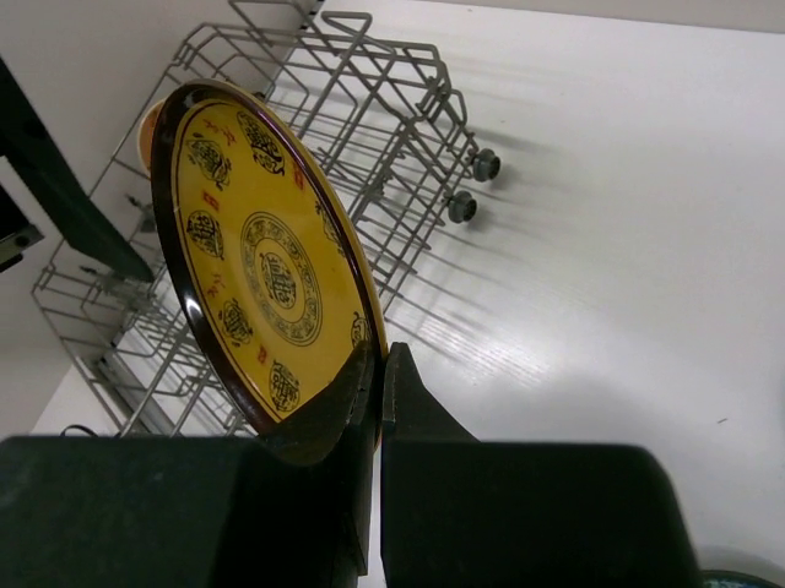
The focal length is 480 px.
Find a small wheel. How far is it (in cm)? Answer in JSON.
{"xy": [461, 208], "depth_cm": 50.4}
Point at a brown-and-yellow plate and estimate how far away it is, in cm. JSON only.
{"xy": [271, 272], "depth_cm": 19.6}
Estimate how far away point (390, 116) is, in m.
0.642
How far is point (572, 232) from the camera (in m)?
0.481
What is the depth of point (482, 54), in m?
0.604
